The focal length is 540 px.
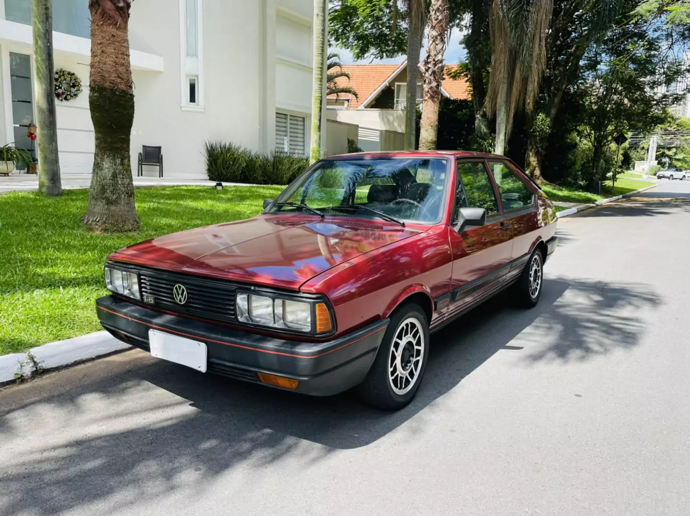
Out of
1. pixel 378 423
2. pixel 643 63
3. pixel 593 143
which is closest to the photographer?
pixel 378 423

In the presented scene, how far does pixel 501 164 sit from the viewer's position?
534cm

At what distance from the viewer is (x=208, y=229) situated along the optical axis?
4113mm

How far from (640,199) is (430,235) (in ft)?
80.4

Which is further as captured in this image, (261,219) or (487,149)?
(487,149)

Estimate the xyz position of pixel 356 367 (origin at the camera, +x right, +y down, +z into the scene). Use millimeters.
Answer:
(62, 602, 2951)

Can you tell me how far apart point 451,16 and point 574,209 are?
7766 mm

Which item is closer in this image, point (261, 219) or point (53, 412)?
point (53, 412)

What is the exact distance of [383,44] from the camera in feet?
87.8

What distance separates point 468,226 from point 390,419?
1.54 m

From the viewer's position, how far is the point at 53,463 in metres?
2.76

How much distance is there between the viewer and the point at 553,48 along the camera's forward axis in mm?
21047

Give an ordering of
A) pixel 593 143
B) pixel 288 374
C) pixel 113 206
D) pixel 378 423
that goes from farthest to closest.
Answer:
1. pixel 593 143
2. pixel 113 206
3. pixel 378 423
4. pixel 288 374

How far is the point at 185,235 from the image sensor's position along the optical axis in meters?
3.88

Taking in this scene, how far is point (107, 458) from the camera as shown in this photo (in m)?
2.81

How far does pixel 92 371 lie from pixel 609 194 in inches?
1001

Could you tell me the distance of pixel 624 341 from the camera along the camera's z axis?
4.80 meters

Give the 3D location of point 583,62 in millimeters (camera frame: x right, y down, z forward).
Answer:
(9681, -7914, 21844)

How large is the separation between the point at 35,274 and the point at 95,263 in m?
0.63

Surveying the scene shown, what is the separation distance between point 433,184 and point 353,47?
83.3ft

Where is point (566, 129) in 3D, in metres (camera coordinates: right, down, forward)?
(9.71, -5.61, 23.61)

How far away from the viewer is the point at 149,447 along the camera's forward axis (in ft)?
9.57

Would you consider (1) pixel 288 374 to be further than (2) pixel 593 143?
No
